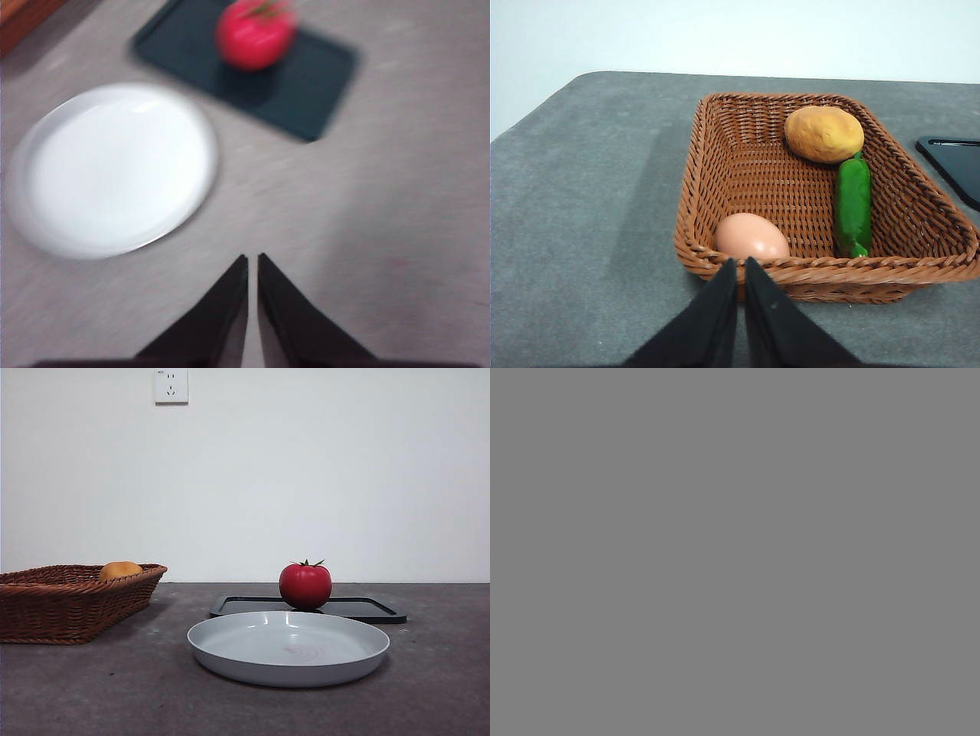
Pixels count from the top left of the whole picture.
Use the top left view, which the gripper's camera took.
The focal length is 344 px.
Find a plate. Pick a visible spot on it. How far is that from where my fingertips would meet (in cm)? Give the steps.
Where the fingertips would meet: pixel (253, 265), depth ≈ 12.3 cm
Plate: pixel (115, 168), depth ≈ 35.8 cm
Ahead = object depth - fingertip depth = 35.8 - 12.3 = 23.5 cm
Right of the fingertips ≈ -14.1 cm
Down from the fingertips ≈ -4.5 cm
Distance = sqrt(ahead^2 + right^2 + down^2) = sqrt(23.5^2 + (-14.1)^2 + (-4.5)^2) = 27.8 cm
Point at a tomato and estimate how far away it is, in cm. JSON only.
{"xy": [256, 32], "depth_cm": 38.2}
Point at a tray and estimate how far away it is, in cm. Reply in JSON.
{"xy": [305, 92], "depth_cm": 43.2}
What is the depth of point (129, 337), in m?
0.29
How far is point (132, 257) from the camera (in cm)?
32.4
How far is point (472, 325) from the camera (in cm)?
33.1
